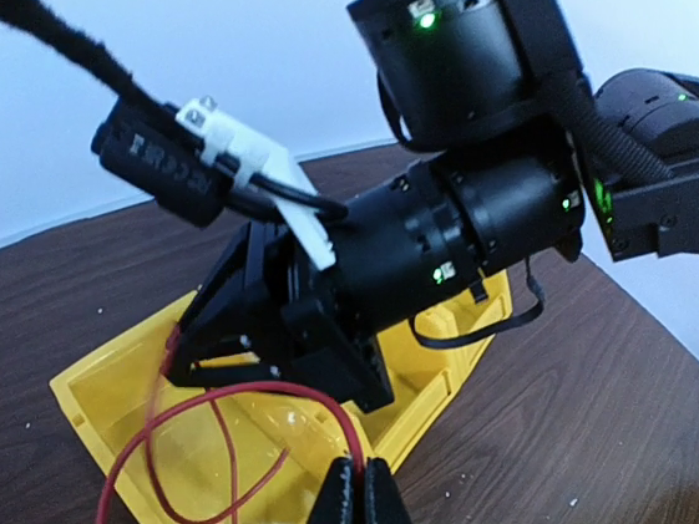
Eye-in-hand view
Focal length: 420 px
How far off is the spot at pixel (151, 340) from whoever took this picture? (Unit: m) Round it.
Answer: 0.25
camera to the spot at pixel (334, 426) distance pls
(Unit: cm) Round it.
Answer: 23
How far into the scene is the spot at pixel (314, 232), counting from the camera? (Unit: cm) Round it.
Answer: 15
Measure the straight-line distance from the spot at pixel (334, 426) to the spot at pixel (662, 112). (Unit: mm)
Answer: 221
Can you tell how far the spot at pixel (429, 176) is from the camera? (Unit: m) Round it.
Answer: 0.16
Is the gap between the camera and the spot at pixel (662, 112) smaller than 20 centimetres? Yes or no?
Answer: yes
